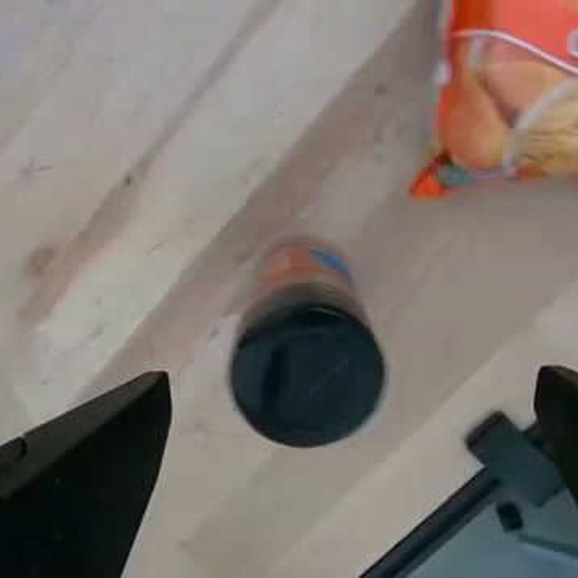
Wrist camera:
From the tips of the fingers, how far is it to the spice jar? Distance is 3.3 cm.
